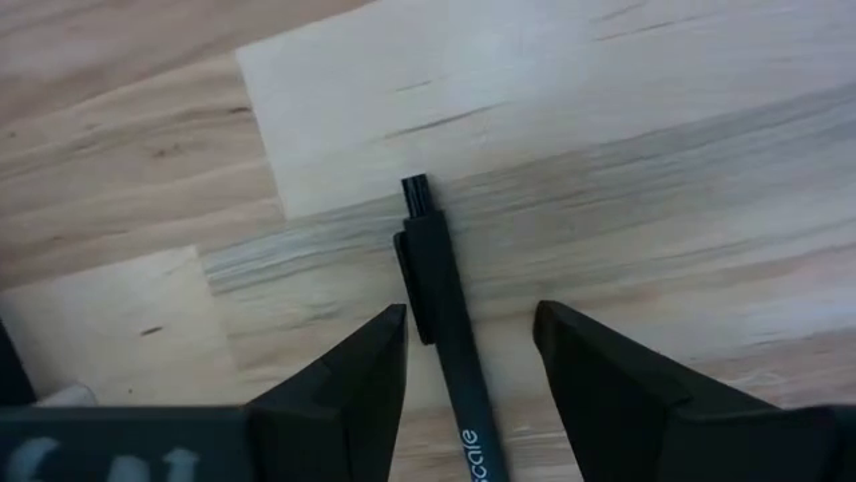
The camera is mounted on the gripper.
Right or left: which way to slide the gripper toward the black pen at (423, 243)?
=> left
